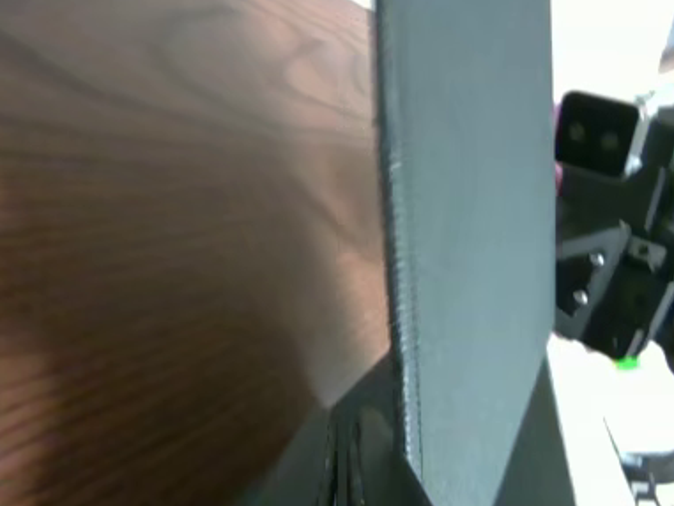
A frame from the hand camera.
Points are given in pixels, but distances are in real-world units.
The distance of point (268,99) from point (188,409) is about 19.8 cm.
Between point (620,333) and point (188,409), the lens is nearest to point (188,409).
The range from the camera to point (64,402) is 17.4 cm.
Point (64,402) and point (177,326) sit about 5.6 cm from each other.
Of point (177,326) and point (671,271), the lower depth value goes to point (177,326).
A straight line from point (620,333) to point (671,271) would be 4.1 cm long.
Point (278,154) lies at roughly 33.3 cm from the camera.
